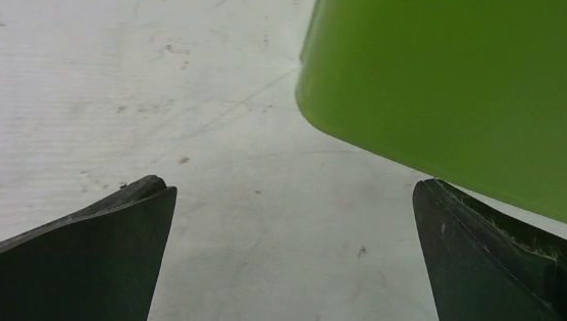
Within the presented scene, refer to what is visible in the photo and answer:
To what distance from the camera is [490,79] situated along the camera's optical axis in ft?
0.60

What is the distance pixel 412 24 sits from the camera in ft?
0.56

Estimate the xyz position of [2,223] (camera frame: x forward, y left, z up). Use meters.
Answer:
(0.209, 0.129, -0.029)

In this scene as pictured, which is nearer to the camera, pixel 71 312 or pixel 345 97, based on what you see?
pixel 71 312

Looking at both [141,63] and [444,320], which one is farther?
[141,63]

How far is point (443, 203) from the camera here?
12.3cm

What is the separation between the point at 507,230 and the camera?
0.313 feet

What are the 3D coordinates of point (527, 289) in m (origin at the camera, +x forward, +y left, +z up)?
(0.079, -0.044, -0.023)

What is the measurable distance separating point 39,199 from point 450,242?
0.620 ft

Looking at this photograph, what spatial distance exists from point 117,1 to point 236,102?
100mm

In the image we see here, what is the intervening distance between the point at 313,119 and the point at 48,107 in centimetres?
14.4

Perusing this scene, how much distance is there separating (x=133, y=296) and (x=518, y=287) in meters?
0.09

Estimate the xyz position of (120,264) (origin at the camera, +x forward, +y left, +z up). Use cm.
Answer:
(11.2, 4.0, -2.5)

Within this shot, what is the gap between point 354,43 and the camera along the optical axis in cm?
19.4

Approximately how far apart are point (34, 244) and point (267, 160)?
0.17 metres

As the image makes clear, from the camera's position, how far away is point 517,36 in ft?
0.52

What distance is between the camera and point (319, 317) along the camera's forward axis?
220 mm

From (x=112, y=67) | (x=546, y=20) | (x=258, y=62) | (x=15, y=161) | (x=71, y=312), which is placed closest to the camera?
(x=71, y=312)

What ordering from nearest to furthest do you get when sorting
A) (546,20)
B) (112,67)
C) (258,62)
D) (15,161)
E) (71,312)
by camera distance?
(71,312)
(546,20)
(15,161)
(112,67)
(258,62)

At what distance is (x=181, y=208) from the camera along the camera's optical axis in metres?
0.23

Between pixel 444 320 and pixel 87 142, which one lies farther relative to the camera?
pixel 87 142

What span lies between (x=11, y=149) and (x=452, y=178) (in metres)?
0.24

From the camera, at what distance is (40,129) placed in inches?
9.06
